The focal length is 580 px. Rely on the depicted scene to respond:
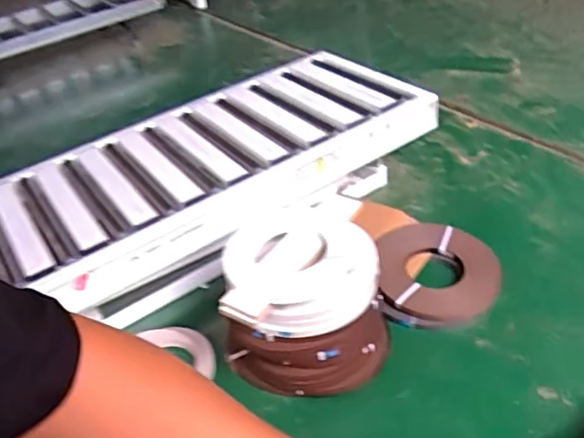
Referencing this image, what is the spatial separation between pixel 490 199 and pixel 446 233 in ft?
1.066

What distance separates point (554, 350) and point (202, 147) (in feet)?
4.255

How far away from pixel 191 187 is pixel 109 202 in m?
0.285

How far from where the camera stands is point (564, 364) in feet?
5.174

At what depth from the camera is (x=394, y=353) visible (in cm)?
162.6

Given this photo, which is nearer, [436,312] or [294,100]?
[436,312]

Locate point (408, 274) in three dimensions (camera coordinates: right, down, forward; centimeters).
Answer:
(37.0, 17.6, 184.3)

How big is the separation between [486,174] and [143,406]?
6.931 feet

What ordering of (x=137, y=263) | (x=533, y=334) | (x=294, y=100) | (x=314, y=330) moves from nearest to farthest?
(x=314, y=330)
(x=533, y=334)
(x=137, y=263)
(x=294, y=100)

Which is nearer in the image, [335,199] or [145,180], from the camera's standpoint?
[335,199]

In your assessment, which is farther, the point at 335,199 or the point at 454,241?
the point at 454,241

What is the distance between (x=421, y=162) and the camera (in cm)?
246.6

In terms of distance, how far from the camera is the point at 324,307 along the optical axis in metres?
1.432

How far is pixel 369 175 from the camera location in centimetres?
227.0

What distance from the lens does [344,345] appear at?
59.66 inches

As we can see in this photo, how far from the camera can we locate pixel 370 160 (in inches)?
84.49

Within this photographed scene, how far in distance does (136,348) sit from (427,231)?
168.5 centimetres

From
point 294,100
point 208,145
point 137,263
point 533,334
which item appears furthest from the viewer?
point 294,100

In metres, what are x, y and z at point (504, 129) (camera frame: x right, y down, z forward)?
(0.923, -0.391, 2.508)

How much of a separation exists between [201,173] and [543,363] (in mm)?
1226

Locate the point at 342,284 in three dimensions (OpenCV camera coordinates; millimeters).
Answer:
(127, 164, 1441)

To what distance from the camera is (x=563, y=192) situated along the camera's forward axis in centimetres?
216.0

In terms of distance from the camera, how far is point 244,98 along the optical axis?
2271mm
